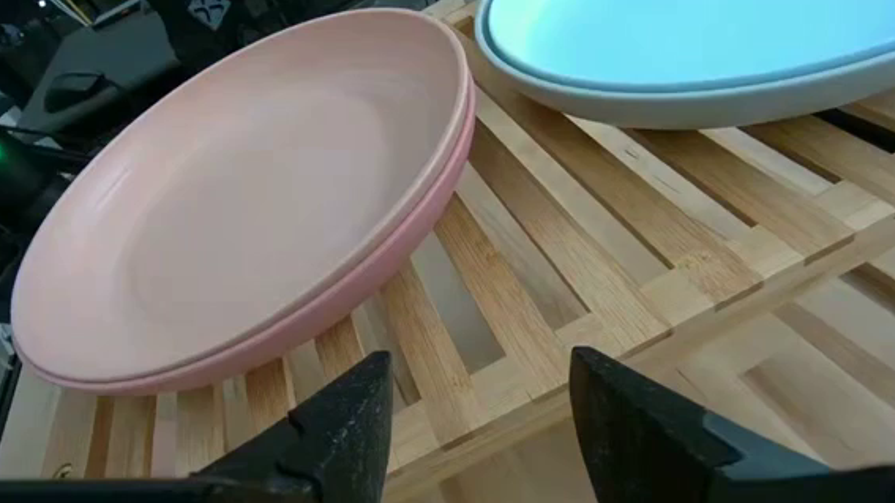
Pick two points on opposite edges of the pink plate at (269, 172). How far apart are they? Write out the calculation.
Real span ≈ 18.1 cm
Edges: (19, 349), (460, 47)
Apparent span = sqrt((460 - 19)^2 + (349 - 47)^2) = 534 px
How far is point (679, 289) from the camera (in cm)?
14.1
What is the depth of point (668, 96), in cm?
15.0
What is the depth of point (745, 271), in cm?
13.7
